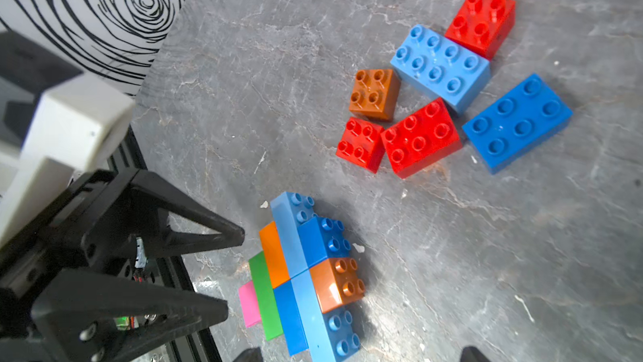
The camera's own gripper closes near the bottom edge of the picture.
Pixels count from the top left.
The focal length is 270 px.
Relative to the gripper, the green brick located at x=258, y=267 is on the left.
The orange square brick located at x=376, y=84 sits 18.0 cm from the gripper's fingertips.
Measured from the camera, the green brick located at x=258, y=267 is 22.6 cm away.
